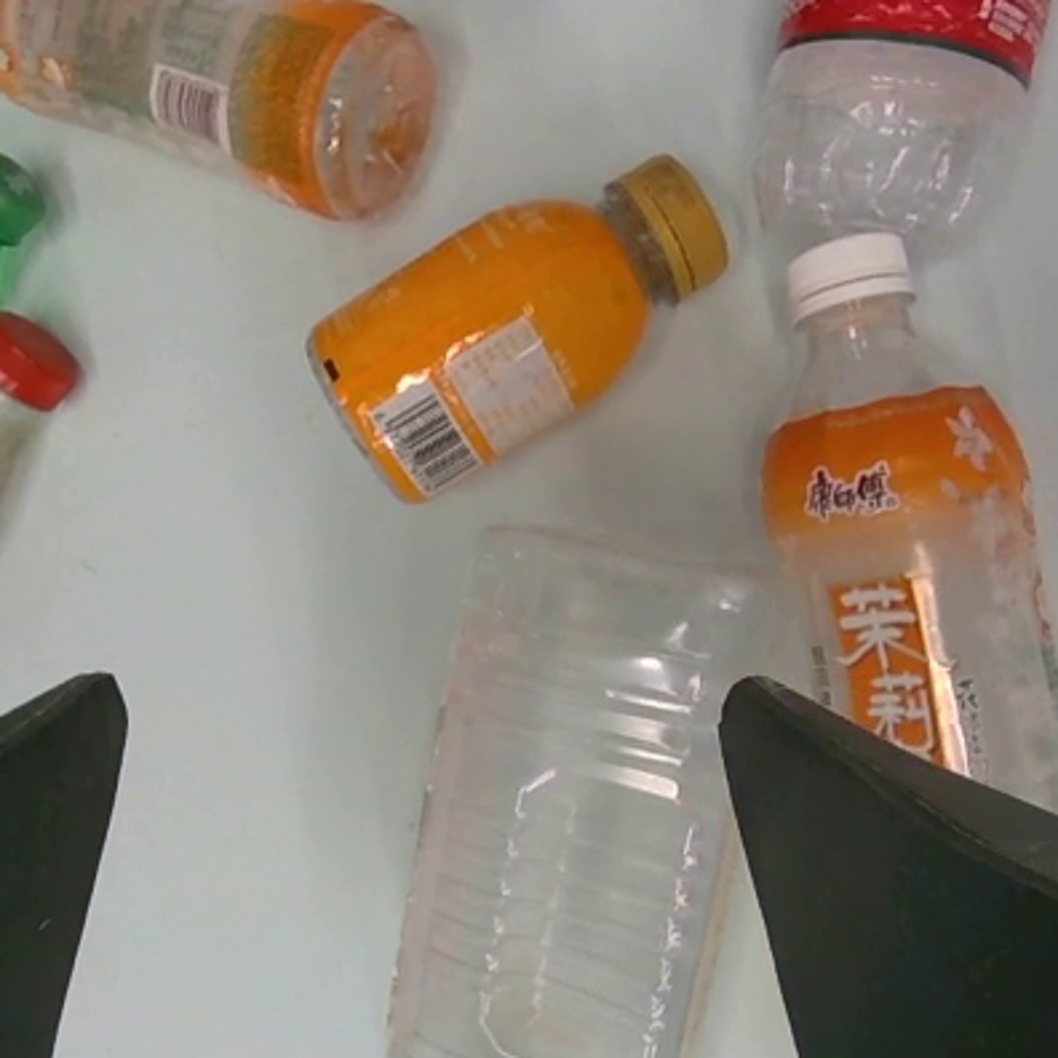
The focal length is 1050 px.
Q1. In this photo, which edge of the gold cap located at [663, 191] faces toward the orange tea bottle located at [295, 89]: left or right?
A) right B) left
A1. B

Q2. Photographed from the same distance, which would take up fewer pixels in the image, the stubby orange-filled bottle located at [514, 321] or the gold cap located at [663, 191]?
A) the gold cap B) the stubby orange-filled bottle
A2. A

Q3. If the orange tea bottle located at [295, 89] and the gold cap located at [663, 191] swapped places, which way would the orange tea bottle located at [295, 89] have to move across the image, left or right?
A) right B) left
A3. A

